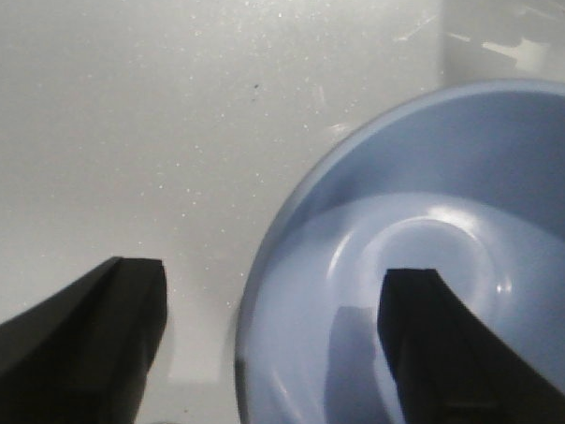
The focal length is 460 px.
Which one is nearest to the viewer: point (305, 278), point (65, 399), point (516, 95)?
point (65, 399)

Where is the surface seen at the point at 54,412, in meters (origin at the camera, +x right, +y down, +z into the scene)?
(-0.035, 0.031, 0.073)

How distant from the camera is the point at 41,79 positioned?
6.39 inches

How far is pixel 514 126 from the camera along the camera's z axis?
0.434 feet

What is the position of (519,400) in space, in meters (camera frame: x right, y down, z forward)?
(0.037, 0.029, 0.073)

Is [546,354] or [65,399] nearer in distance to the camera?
[65,399]

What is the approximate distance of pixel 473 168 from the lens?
0.510 feet

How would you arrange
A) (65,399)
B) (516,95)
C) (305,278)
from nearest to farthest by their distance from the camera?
(65,399), (516,95), (305,278)

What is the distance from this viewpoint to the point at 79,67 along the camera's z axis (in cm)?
16.3

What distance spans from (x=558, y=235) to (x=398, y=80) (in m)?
0.079

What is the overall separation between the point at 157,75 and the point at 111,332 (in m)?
0.108

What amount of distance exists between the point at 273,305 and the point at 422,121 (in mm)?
67

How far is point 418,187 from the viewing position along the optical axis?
0.532 ft

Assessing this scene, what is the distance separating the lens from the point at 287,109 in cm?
16.6

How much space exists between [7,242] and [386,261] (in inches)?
5.41

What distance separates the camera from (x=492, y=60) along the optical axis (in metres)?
0.167

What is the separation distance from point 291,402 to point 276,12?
13.1cm

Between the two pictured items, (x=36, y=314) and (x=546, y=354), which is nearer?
(x=36, y=314)

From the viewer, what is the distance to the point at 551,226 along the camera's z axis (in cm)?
16.6

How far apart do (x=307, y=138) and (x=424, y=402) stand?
0.347ft

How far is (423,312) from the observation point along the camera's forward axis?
95mm

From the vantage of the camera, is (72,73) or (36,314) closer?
(36,314)

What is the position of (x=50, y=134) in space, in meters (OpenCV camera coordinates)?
(-0.083, -0.028, 0.164)
